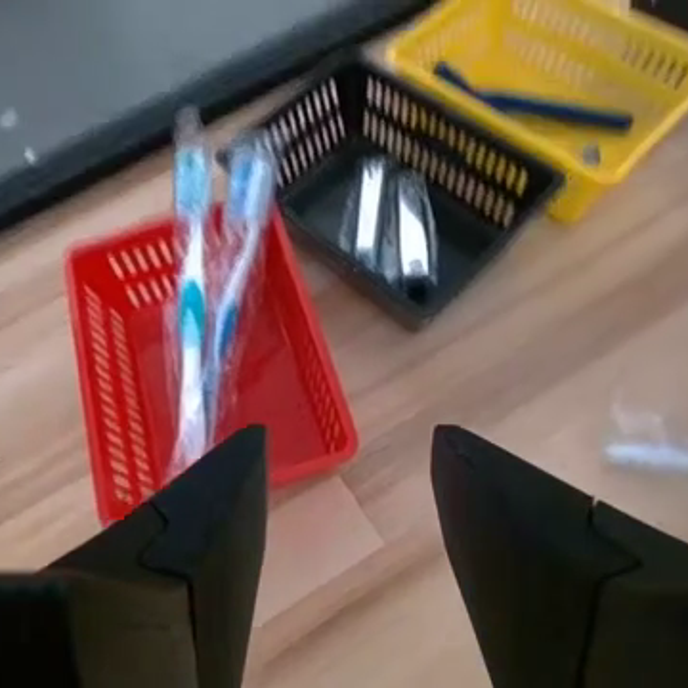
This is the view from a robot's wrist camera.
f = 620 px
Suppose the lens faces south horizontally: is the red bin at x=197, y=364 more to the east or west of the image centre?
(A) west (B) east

(B)

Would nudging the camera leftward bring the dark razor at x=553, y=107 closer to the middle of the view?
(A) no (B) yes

(A)

